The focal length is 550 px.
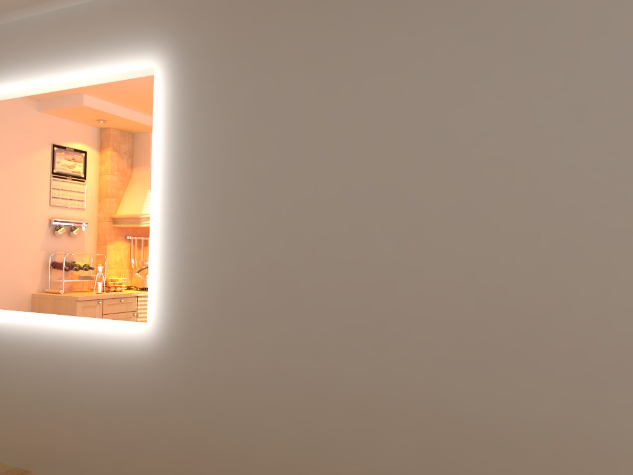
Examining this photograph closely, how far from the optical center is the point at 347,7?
7.91 ft

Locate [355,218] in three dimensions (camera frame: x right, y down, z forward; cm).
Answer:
(17, -8, 236)

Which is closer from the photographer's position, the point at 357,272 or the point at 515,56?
the point at 515,56

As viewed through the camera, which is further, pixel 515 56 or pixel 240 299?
pixel 240 299

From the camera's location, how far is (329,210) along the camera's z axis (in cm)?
241

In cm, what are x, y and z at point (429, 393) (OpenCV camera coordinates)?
(45, 62, 219)

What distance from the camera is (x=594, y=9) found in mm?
1982

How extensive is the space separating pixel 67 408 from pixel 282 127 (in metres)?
1.99

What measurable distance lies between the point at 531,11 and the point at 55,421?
315cm

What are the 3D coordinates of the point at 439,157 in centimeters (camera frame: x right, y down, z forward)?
(50, -32, 221)

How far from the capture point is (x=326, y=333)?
240 centimetres

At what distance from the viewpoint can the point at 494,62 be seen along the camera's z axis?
6.98 ft

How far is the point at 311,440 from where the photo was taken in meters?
2.40

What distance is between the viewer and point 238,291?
8.53ft

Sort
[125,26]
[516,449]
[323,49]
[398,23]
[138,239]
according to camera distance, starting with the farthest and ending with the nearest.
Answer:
1. [138,239]
2. [125,26]
3. [323,49]
4. [398,23]
5. [516,449]

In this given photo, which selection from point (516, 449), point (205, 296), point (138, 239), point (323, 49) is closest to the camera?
point (516, 449)

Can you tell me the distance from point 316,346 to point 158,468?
111 cm

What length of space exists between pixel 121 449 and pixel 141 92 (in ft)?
10.4

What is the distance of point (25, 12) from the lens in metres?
3.27

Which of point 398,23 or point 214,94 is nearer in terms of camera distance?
point 398,23

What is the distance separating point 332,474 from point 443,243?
1.10 m

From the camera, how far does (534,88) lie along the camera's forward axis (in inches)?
81.1

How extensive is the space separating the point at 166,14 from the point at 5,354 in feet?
7.27
